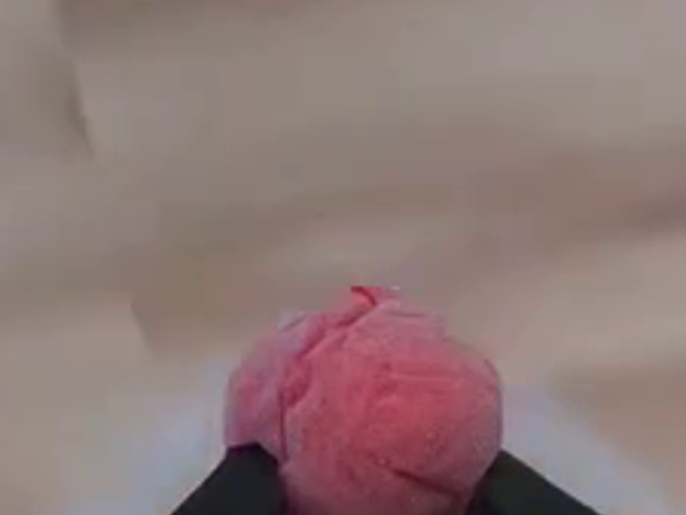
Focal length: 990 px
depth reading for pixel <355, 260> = 26.9 centimeters
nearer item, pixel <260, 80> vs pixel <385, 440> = Pixel <385, 440>
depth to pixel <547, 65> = 25.9 centimeters
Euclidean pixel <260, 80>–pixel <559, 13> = 7.7 centimeters
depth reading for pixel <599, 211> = 26.6 centimeters
